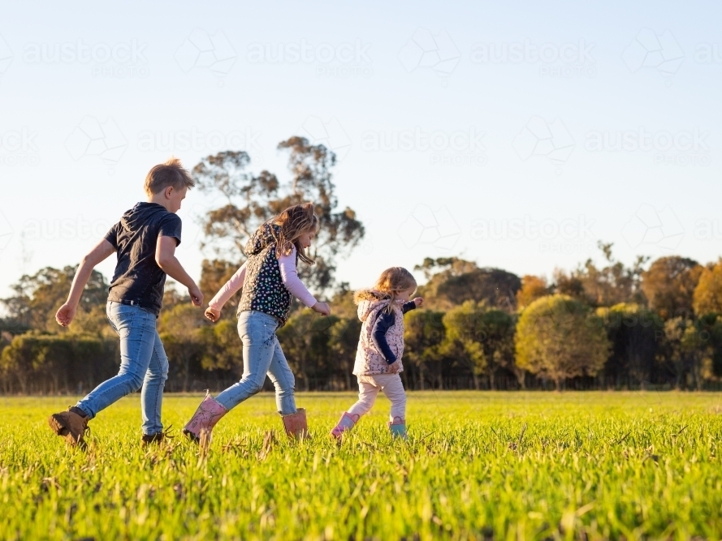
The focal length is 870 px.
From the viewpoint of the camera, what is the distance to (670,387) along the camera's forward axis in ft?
137

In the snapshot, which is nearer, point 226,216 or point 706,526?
point 706,526

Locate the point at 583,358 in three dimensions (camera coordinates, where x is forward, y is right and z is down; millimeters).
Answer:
(40163, 10287, 4055)

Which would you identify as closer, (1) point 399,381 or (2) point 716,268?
(1) point 399,381

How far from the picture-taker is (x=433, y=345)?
142ft

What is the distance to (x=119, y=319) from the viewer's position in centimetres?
550

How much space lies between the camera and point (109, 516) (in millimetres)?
2796

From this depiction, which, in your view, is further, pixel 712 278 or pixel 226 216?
pixel 712 278

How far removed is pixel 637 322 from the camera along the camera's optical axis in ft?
138

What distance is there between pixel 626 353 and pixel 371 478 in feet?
139

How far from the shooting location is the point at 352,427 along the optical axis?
6.70 metres

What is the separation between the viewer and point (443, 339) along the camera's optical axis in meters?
43.4

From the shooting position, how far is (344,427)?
20.9ft

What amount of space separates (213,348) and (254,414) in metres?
30.1

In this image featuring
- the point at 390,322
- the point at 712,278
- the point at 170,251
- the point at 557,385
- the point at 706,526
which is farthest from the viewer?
the point at 712,278

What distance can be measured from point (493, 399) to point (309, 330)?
17807 mm

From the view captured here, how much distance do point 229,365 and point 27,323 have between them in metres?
27.2

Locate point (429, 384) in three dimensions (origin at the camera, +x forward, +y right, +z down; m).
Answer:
(43.98, 3.44, 5.74)

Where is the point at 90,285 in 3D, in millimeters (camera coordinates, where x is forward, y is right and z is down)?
(58179, -17920, 1023)

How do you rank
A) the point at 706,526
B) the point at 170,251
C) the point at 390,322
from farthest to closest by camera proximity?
the point at 390,322, the point at 170,251, the point at 706,526

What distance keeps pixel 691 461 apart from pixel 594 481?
0.76m

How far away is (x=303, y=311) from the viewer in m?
41.2

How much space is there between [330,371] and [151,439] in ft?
123
